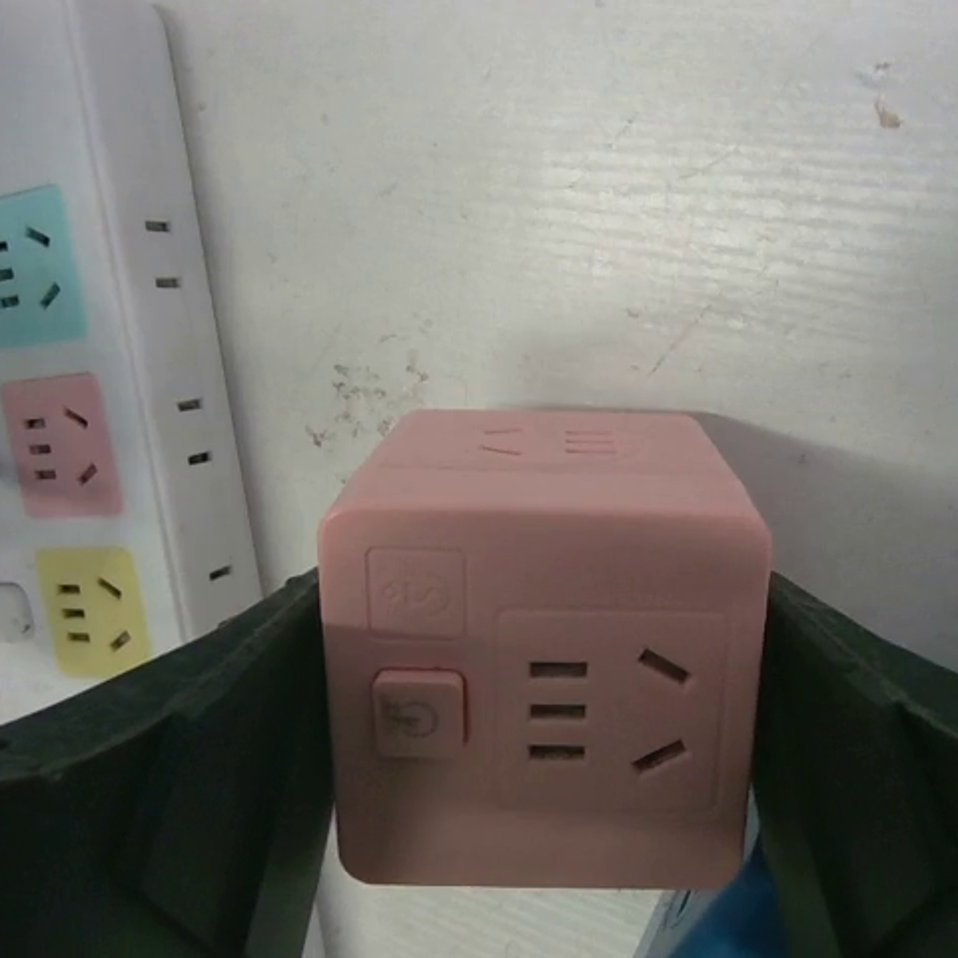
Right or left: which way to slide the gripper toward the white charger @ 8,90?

left

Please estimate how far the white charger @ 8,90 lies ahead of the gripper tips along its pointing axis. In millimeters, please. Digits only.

105

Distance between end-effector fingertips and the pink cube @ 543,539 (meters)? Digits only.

0.040

